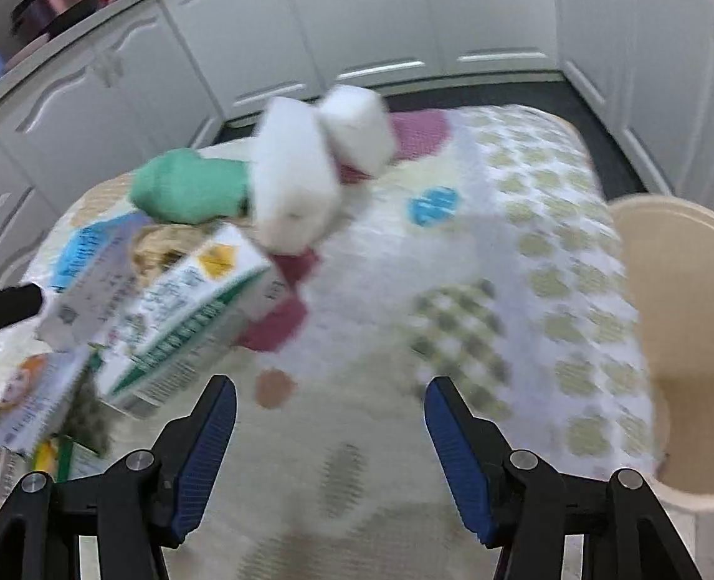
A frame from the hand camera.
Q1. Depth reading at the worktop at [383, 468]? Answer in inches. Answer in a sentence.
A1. The z-distance from the camera to the worktop at [383, 468] is 5.9 in.

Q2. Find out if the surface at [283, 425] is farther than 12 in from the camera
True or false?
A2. false

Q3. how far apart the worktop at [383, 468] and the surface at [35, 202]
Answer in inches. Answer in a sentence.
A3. The worktop at [383, 468] and the surface at [35, 202] are 35.9 in apart.

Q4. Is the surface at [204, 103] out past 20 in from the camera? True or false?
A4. true

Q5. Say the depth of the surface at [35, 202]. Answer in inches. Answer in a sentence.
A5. From where the picture was taken, the surface at [35, 202] is about 24.5 in away.

